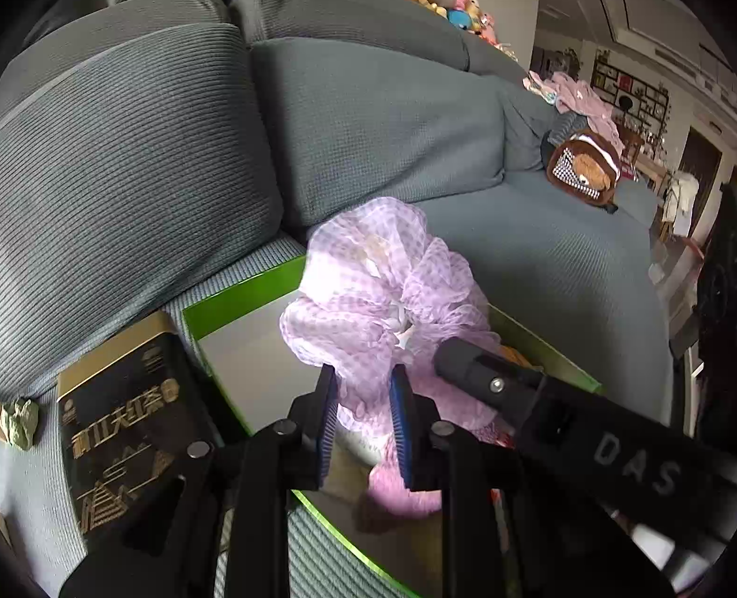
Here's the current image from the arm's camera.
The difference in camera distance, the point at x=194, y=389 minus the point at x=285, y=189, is -26.2 cm.
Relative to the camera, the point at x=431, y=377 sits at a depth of 11.2 cm.
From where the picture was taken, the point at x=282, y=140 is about 34.7 cm away.
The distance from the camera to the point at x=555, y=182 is 78.5 cm.
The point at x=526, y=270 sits 37.6 cm from the camera.
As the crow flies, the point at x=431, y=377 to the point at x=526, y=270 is 34.3 cm.
